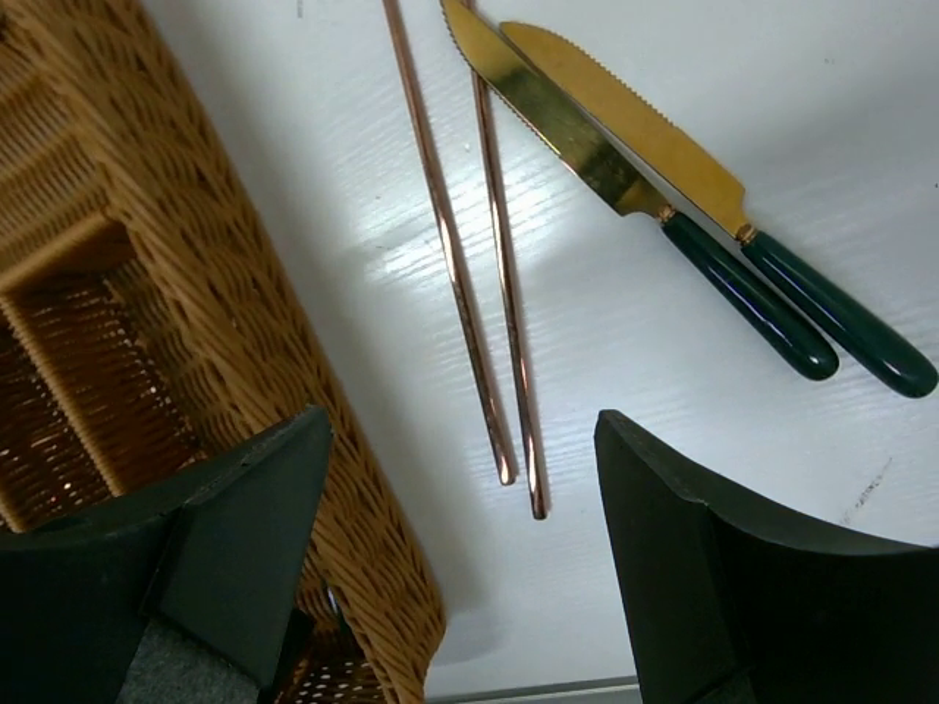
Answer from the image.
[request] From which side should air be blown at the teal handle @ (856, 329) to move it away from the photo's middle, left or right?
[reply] left
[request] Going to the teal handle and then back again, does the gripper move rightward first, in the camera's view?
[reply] yes
